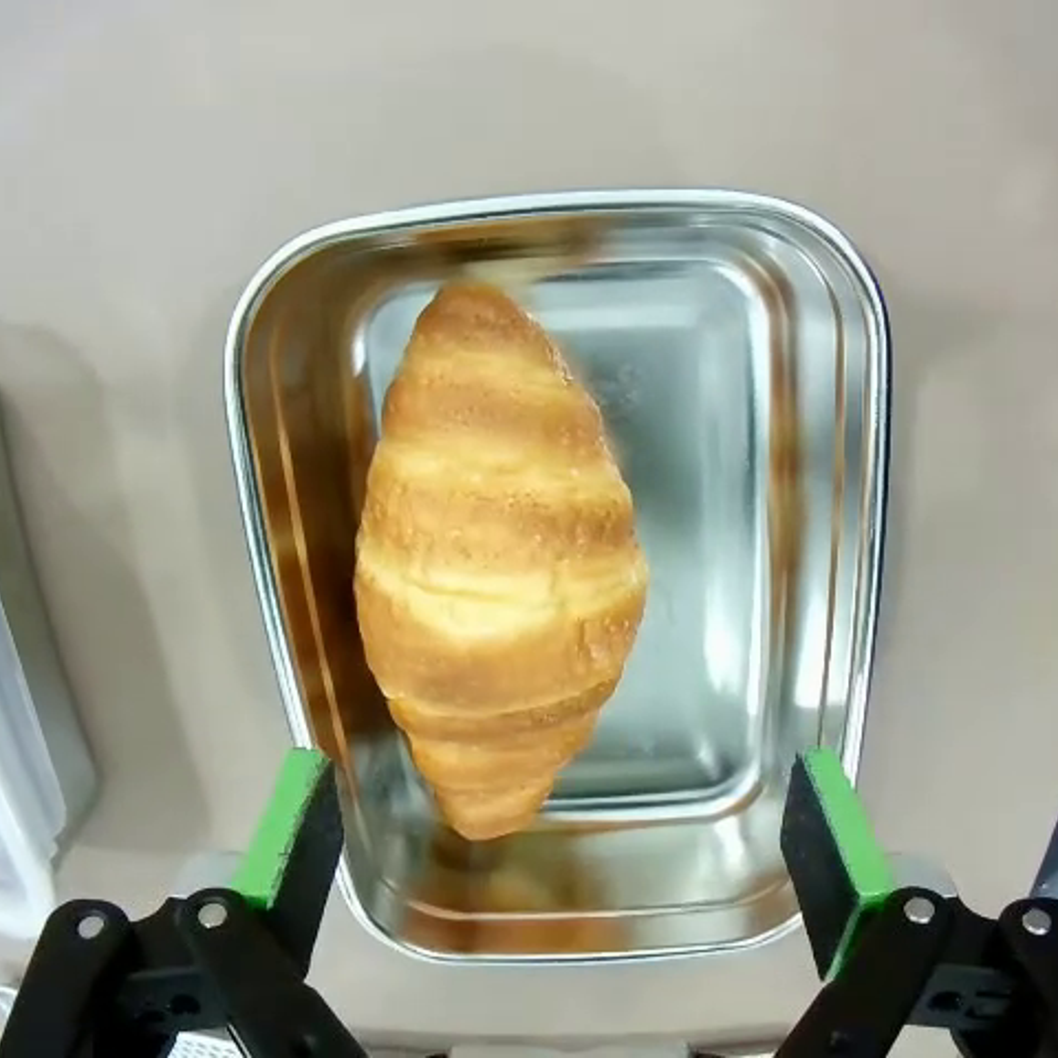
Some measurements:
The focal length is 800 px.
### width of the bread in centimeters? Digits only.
7

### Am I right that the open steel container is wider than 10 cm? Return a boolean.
true

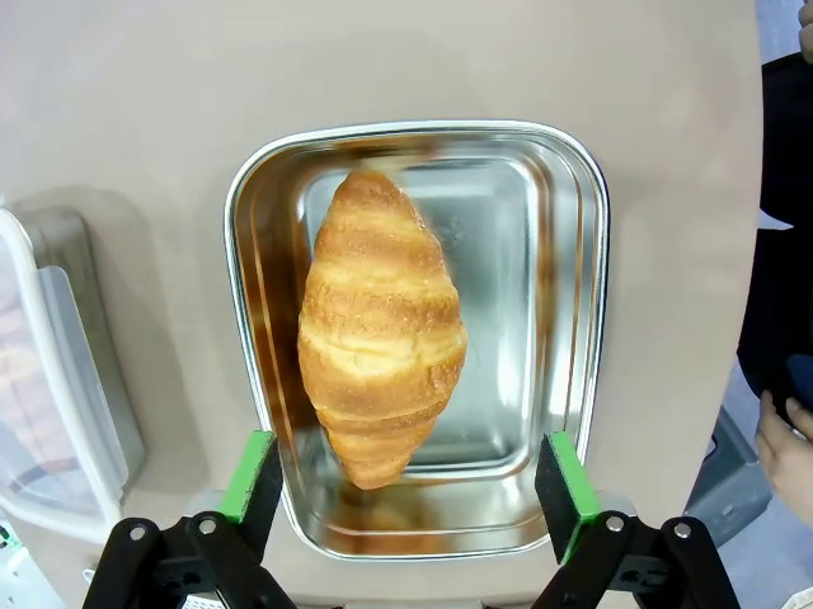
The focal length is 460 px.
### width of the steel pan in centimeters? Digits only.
13

